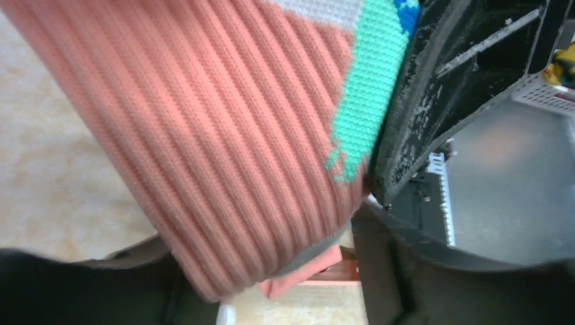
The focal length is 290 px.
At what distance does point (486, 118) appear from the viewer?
0.67 m

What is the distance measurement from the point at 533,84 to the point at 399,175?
81.3cm

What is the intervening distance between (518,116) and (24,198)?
97.0cm

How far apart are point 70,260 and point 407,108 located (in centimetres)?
46.2

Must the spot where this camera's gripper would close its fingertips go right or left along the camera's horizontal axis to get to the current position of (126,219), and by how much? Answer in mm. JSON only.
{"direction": "left", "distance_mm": 235}

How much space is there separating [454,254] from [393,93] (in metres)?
0.04

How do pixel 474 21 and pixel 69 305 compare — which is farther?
pixel 474 21

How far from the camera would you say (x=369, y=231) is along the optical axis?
11.1 centimetres

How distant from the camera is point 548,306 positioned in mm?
38

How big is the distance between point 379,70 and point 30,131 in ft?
1.77

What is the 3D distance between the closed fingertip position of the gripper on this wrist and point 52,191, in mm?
419

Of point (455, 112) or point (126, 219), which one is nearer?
point (455, 112)

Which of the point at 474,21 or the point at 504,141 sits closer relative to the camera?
the point at 474,21

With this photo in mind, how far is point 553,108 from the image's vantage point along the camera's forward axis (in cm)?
71.9

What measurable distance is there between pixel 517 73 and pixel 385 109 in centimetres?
6.4

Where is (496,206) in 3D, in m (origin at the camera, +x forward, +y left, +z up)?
(0.578, -0.406, -0.087)

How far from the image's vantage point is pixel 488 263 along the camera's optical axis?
0.217 ft

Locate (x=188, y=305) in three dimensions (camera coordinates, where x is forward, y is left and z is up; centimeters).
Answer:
(8.3, 3.0, -4.1)

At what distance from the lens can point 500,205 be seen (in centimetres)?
58.1

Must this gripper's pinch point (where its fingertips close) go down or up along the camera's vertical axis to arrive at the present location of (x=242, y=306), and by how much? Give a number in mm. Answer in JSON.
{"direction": "down", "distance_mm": 181}

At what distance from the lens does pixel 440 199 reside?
550 millimetres

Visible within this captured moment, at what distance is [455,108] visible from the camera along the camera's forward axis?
3.68 inches

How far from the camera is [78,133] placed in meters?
0.44

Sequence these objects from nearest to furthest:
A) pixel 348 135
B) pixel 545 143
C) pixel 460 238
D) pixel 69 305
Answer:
pixel 69 305 < pixel 348 135 < pixel 460 238 < pixel 545 143

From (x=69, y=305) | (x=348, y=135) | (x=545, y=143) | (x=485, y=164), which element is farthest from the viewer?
(x=545, y=143)

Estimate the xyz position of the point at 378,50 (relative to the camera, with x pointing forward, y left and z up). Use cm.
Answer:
(7.0, -2.1, 2.7)

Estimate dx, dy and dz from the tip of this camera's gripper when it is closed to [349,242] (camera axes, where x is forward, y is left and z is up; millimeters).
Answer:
(297, -87, -102)
